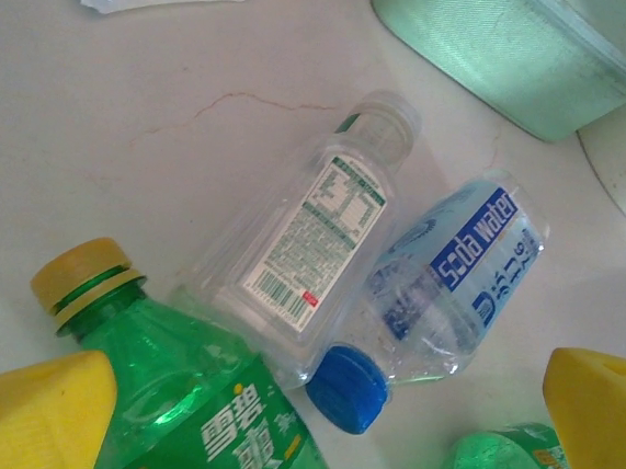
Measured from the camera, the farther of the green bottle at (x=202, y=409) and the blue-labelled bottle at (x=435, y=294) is the blue-labelled bottle.
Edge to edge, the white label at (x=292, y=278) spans 2.8 cm.
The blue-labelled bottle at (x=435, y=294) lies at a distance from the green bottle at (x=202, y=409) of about 10.3 cm.
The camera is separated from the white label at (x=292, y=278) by 15.0 cm.
